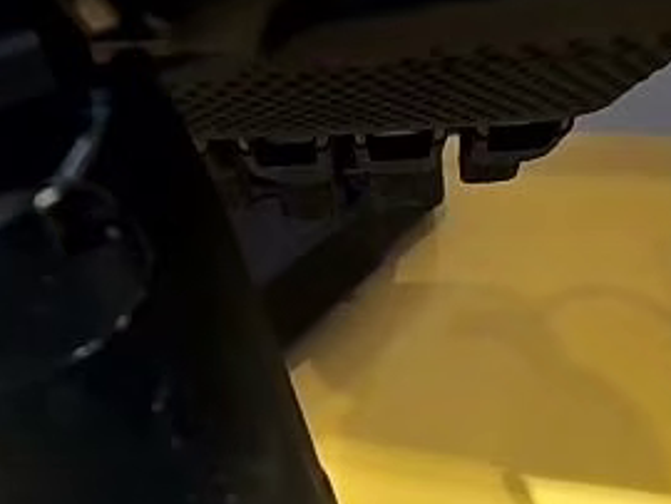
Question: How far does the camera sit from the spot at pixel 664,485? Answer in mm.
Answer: 214 mm

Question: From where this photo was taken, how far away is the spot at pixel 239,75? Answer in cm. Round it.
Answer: 7 cm

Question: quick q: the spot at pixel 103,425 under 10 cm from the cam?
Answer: Yep

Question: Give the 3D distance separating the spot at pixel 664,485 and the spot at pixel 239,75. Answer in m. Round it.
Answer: 0.20 m

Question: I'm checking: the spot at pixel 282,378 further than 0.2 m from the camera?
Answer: Nope

